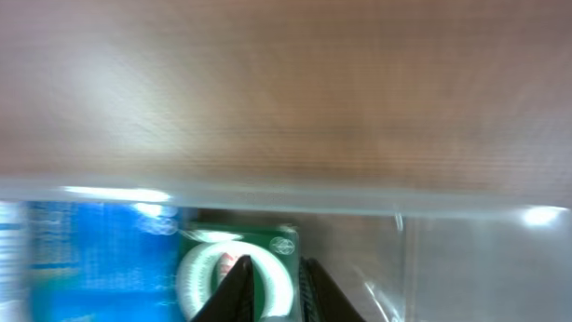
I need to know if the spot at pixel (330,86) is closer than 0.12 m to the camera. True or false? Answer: False
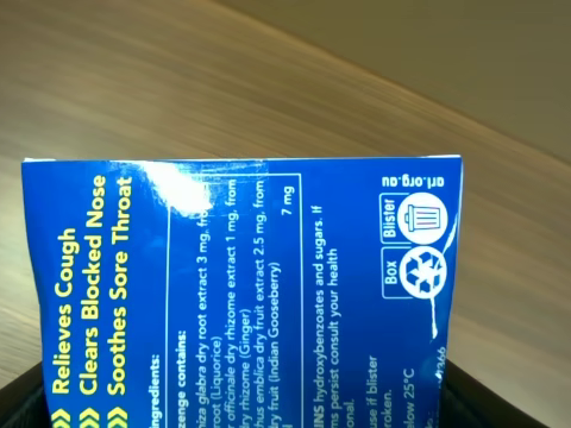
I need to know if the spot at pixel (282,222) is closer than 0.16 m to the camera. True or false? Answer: True
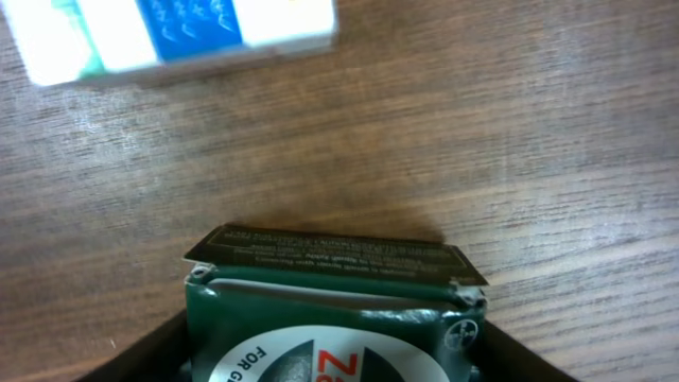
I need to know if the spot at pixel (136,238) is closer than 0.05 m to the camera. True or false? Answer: False
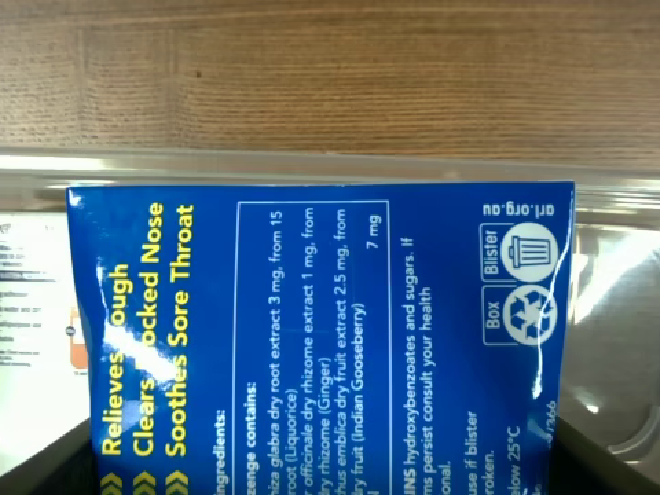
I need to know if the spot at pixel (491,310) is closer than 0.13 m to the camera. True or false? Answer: True
